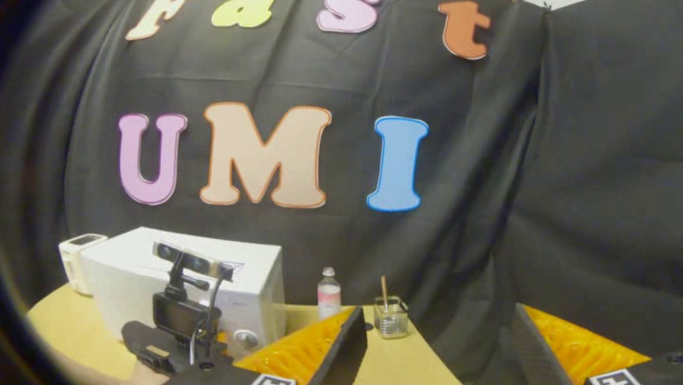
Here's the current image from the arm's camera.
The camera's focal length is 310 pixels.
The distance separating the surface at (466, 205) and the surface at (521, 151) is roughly 0.296m.
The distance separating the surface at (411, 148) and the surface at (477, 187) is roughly 0.276m.
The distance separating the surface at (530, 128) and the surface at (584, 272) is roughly 0.596m.
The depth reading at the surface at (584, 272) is 0.565m.
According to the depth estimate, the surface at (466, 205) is 0.929m from the camera.
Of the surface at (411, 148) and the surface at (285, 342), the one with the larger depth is the surface at (411, 148).
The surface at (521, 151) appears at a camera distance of 0.876m.
